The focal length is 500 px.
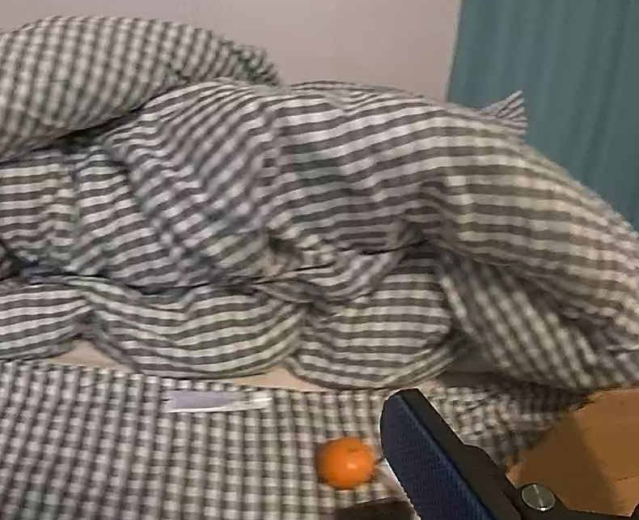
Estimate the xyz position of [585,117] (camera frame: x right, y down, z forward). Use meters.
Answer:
(1.022, -0.492, 1.616)

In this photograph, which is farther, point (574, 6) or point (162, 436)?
point (574, 6)

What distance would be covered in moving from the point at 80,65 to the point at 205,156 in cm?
16.5

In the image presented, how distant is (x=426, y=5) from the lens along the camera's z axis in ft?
4.11

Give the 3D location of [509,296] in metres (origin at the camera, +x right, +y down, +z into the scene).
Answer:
(0.207, 0.038, 0.510)

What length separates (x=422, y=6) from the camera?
1.25 metres

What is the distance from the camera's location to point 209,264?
0.52 m

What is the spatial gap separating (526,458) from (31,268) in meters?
0.61

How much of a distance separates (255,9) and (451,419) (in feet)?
3.53

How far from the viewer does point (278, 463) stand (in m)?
0.48

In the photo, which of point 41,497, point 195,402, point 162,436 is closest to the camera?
point 41,497

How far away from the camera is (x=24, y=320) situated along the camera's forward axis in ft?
1.57

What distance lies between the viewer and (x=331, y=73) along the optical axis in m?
1.31

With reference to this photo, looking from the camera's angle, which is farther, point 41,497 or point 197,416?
point 197,416

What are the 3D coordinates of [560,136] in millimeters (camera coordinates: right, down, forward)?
(902, -421, 1631)

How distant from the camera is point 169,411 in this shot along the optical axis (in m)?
0.50

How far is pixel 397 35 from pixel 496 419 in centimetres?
107.1

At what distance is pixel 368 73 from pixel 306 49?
18.6cm

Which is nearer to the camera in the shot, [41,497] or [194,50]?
[41,497]

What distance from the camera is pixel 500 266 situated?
0.52 metres

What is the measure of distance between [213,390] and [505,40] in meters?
1.39

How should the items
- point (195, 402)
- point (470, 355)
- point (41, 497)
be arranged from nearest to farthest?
1. point (41, 497)
2. point (195, 402)
3. point (470, 355)

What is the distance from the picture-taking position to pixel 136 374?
1.746 ft
